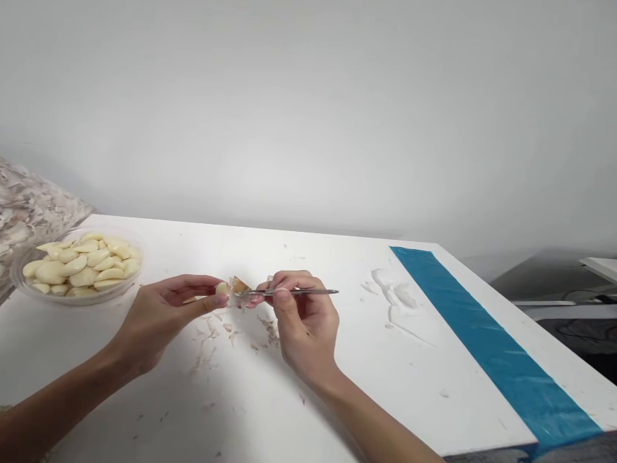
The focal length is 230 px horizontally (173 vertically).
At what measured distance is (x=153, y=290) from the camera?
18.8 centimetres

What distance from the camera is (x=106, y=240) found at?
0.23 meters

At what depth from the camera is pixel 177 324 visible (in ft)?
0.57

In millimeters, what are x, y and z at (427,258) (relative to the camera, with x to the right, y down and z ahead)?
(254, 78, 651)

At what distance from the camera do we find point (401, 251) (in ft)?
2.06

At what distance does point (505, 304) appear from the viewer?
2.003ft

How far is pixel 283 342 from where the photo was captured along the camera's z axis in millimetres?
205

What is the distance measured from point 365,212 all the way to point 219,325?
831mm

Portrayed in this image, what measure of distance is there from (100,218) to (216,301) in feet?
1.06

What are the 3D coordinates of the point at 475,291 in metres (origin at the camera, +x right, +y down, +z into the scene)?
(0.314, 0.158, 0.609)

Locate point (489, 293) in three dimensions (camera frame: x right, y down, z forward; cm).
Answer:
(34.7, 16.6, 62.9)

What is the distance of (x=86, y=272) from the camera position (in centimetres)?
18.7

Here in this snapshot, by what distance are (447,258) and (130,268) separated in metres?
0.70

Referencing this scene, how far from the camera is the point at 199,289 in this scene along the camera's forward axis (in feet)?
0.75

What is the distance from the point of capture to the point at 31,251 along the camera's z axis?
181mm

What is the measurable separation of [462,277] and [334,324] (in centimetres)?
51.7
